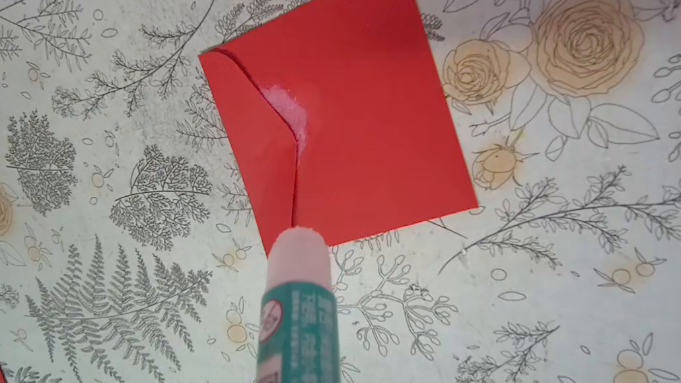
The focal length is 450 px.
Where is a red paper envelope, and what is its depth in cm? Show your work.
Position in the image: (326, 90)
Edges: (231, 145), (439, 81)
Span in pixels = sqrt((439 - 231)^2 + (145 - 81)^2) = 218 px
Physical span: about 10.3 cm
Depth = focal length * physical span / span in pixels = 450 * 10.3 / 218 = 21.3 cm
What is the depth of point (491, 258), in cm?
19.3
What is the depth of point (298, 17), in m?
0.20
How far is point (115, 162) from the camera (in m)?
0.25
